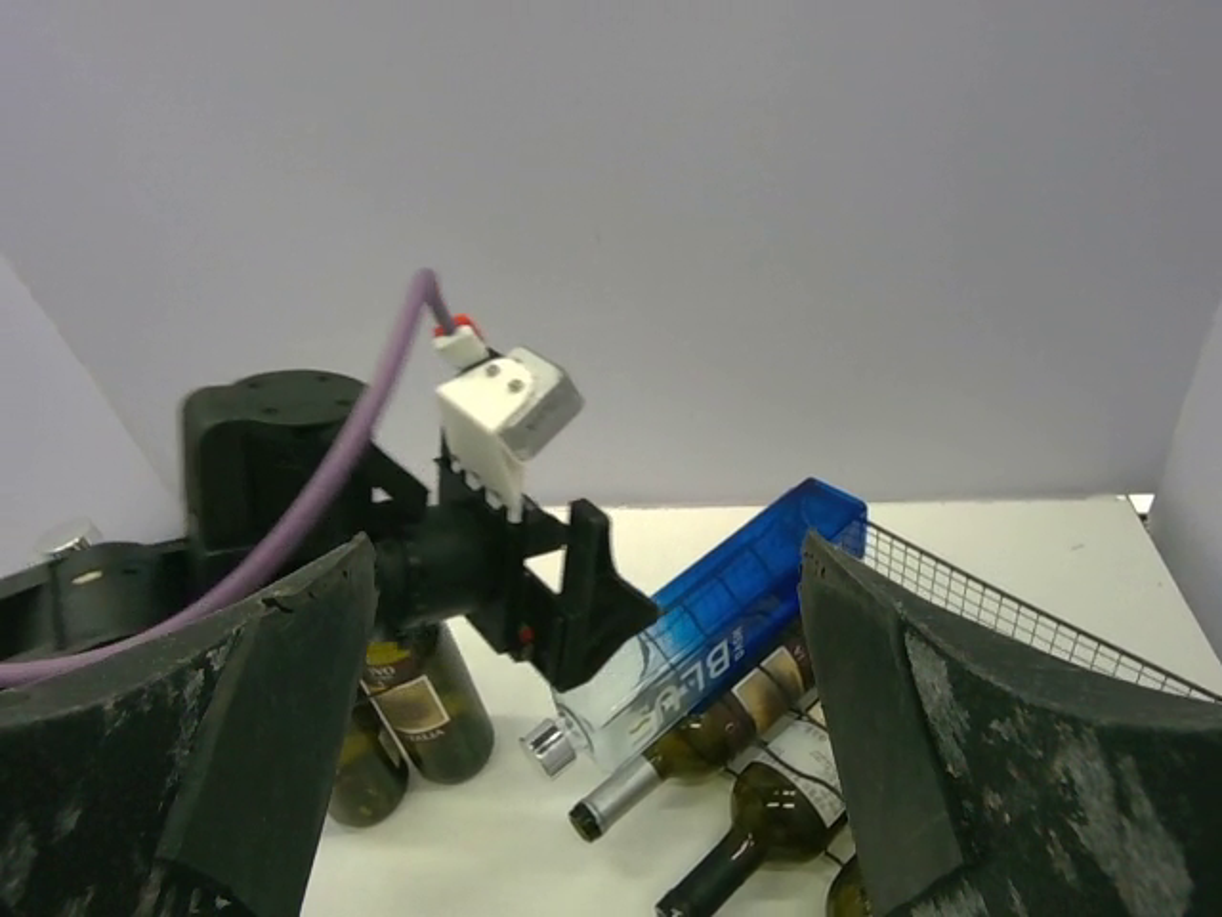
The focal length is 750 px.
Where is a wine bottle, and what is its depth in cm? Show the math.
Position in the image: (787, 807)
Edge pixels: (732, 808), (807, 860)
Span in pixels = √((807 − 732)² + (860 − 808)²) = 91 px
Actual span ≈ 5.8 cm
Depth = focal length × actual span ÷ span in pixels = 750 × 5.8 ÷ 91 = 47.8 cm
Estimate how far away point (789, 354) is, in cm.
74.2
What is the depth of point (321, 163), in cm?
69.7
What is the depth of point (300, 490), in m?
0.280
